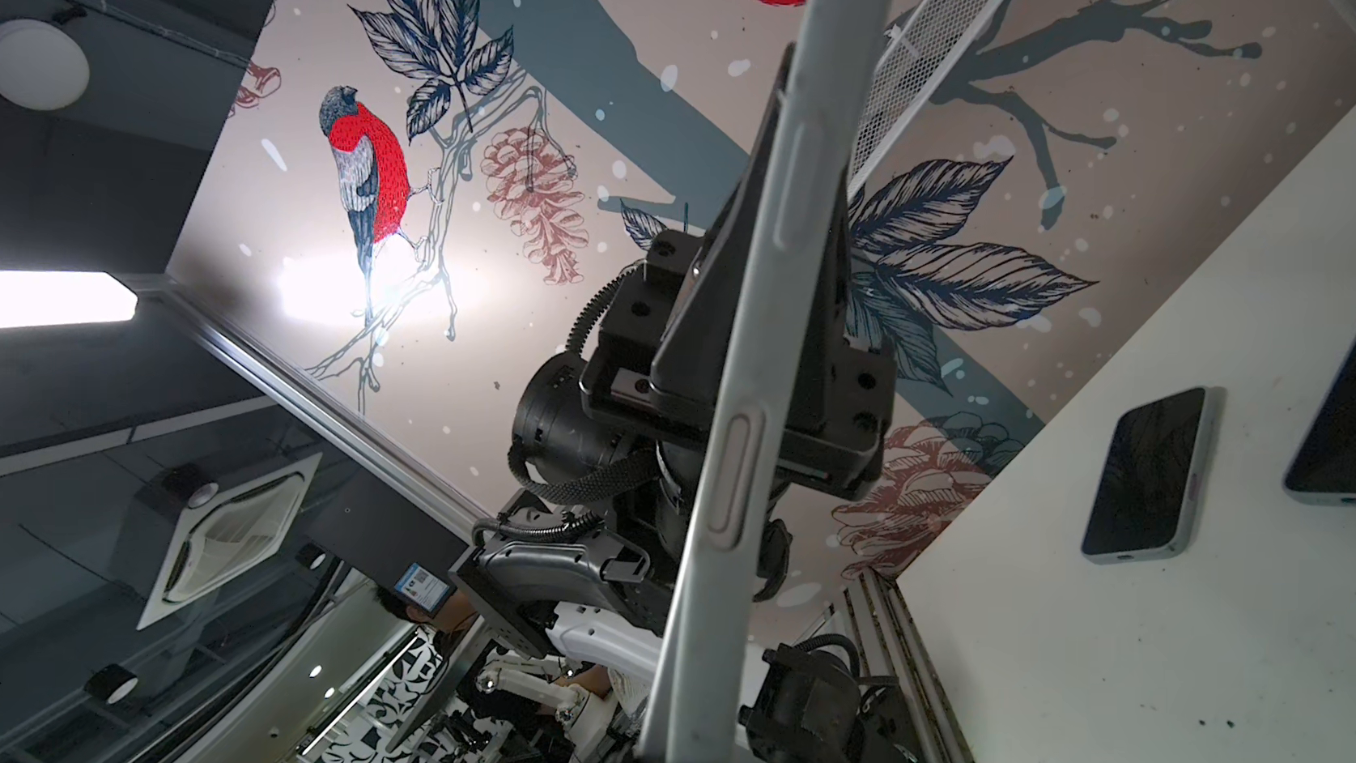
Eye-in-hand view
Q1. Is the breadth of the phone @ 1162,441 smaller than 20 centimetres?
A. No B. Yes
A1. B.

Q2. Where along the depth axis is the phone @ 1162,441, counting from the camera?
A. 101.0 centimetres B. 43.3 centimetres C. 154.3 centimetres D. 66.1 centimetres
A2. B.

